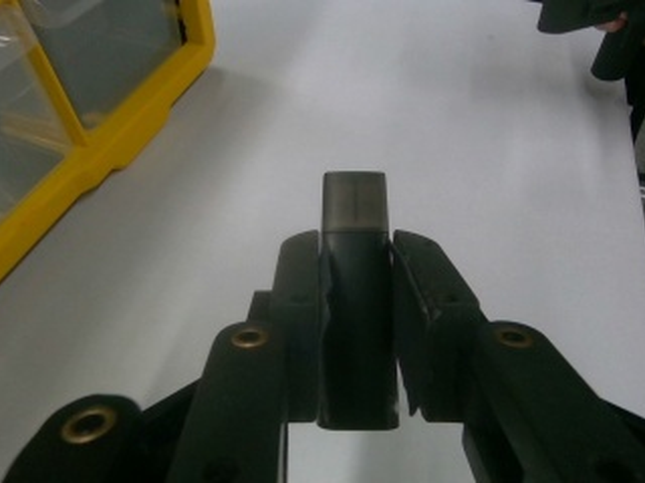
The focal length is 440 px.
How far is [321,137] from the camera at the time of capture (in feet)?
0.980

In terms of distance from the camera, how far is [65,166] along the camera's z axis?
236 mm

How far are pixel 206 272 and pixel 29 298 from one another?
0.087 m

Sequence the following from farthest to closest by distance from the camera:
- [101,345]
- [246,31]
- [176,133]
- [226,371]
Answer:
1. [246,31]
2. [176,133]
3. [101,345]
4. [226,371]

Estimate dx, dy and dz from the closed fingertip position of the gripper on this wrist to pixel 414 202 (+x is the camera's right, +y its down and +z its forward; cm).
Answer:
(4.9, -3.2, 15.6)

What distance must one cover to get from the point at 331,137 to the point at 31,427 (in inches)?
9.07

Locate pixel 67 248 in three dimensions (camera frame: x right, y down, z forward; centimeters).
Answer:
(-13.8, 0.4, 23.3)

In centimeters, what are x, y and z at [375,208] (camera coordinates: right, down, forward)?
(1.1, -0.7, 9.3)

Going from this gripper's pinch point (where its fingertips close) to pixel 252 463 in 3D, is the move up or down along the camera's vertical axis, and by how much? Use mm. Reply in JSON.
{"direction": "down", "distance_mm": 17}

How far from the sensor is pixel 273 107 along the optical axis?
0.314m

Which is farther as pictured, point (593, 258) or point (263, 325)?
point (593, 258)

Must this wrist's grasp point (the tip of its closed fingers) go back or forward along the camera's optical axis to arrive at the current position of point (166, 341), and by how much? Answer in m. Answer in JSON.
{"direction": "forward", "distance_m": 0.094}

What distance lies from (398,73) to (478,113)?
0.072 meters

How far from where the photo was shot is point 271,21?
384mm

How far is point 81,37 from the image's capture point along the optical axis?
0.225 meters

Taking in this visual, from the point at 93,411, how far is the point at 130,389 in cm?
15.2

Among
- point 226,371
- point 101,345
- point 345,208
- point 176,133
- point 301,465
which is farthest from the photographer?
point 176,133

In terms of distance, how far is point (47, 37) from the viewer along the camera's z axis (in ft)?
0.669

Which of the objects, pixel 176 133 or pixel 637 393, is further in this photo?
pixel 176 133

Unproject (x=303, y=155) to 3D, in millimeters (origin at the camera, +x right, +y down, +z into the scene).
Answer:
(-13, -56, 288)

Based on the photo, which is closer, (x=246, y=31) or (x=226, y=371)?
(x=226, y=371)

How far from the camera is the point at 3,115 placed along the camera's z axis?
197 mm

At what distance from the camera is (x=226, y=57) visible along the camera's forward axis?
347 mm

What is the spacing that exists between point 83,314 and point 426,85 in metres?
0.284

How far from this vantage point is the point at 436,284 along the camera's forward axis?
0.076 m

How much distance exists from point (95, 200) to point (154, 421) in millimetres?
226

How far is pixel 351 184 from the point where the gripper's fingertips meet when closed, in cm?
2.6
